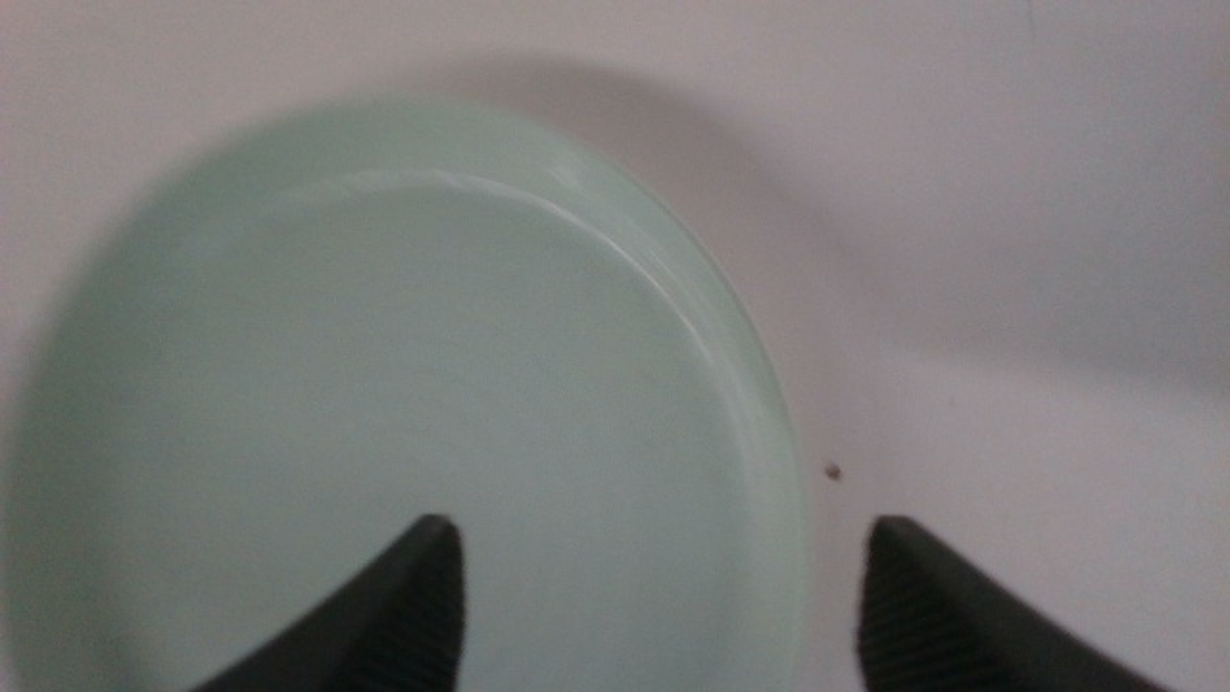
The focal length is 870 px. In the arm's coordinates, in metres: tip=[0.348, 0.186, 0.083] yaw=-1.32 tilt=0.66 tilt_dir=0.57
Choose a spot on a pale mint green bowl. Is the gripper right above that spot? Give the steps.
Pale mint green bowl: pixel (404, 323)
Spot straight below the gripper: (717, 587)
Gap right in the image ≈ -0.070 m
Gap up in the image ≈ 0.059 m
Image right, in the arm's axes = (cos(yaw), sin(yaw)) = (cos(-1.32), sin(-1.32)) = (0.248, -0.969)
Image up, in the arm's axes = (-sin(yaw), cos(yaw)) = (0.969, 0.248)
Move = gap right × image right + gap up × image up = -0.070 × (0.248, -0.969) + 0.059 × (0.969, 0.248) = (0.040, 0.082) m
New position = tip + move = (0.348, 0.186) + (0.040, 0.082) = (0.388, 0.268) m
Distance to move = √(0.040² + 0.082²) = 0.091 m
Lined up (within 0.02 m)? 0.091 ≥ 0.02, so no
